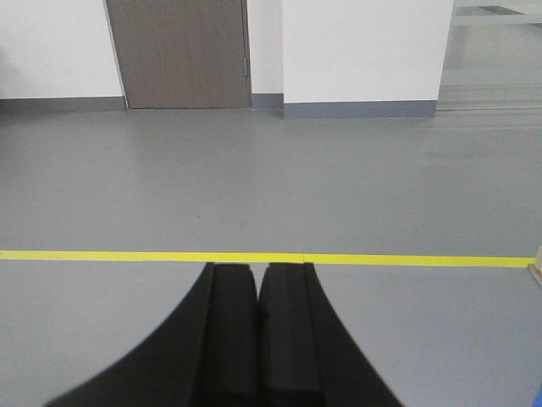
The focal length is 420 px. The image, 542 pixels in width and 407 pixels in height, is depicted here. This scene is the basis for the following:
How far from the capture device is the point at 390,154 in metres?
2.189

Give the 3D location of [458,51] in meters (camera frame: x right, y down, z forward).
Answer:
(1.195, -0.803, 2.558)

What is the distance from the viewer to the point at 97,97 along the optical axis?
3004 mm

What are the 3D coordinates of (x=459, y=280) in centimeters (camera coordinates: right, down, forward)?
(63.8, 31.0, 135.9)

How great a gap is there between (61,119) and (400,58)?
2.283 metres

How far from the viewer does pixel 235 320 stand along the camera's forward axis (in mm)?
108

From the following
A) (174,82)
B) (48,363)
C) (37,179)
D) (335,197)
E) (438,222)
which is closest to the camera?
(48,363)

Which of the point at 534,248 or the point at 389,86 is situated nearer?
the point at 534,248

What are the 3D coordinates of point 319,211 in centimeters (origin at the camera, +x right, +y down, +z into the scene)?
(24.5, 11.6, 175.2)

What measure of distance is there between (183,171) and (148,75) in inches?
43.50

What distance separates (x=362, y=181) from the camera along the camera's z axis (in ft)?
6.414

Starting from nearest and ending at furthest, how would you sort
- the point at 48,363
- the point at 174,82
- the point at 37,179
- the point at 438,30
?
the point at 48,363, the point at 37,179, the point at 438,30, the point at 174,82

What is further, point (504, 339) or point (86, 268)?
point (86, 268)

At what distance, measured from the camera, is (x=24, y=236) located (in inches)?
66.94

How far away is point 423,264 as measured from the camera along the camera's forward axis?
4.709 feet

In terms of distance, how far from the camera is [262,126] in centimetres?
262.6

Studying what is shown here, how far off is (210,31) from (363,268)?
6.398 feet

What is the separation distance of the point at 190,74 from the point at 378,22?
126.0cm

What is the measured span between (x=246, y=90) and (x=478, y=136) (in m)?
1.467

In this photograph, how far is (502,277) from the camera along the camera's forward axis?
4.467 ft

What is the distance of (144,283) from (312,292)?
139.7cm

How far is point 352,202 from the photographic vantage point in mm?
1800

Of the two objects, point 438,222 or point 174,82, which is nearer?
point 438,222
